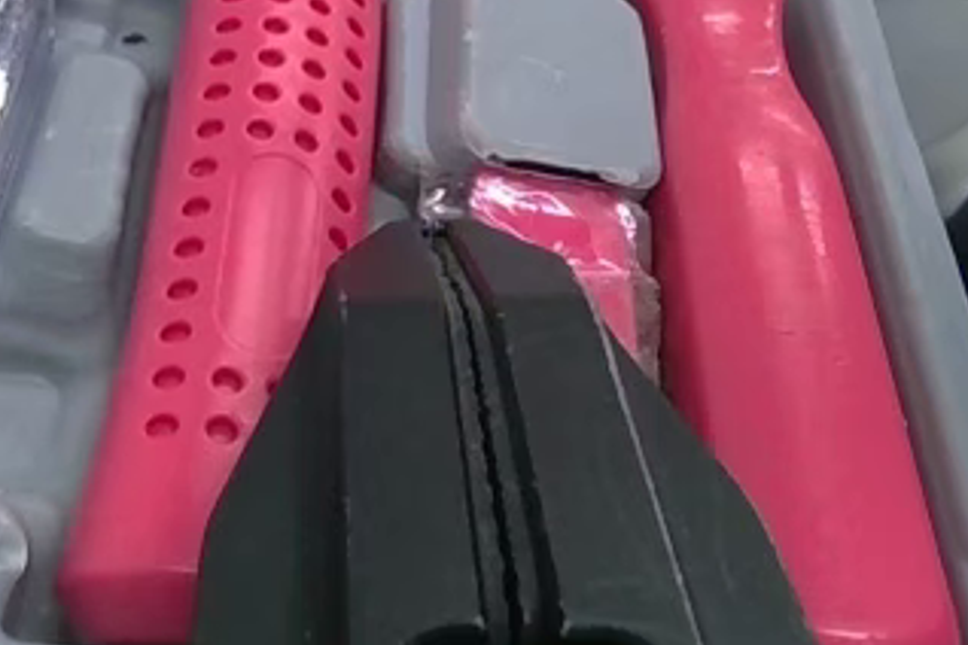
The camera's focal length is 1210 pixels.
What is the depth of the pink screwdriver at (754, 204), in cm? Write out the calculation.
Real size ≈ 2.0 cm
Opposite edges: (652, 231), (841, 182)
Size in pixels = √((841 - 652)² + (231 - 182)²) = 195 px
Distance from the camera = focal length · real size / size in pixels = 1210 · 2.0 / 195 = 12.4 cm
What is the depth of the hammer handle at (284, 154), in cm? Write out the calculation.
Real size ≈ 2.0 cm
Opposite edges: (164, 128), (369, 174)
Size in pixels = √((369 - 164)² + (174 - 128)²) = 210 px
Distance from the camera = focal length · real size / size in pixels = 1210 · 2.0 / 210 = 11.5 cm
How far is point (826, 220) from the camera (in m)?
0.120
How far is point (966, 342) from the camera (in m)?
0.116
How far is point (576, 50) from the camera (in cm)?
13.2
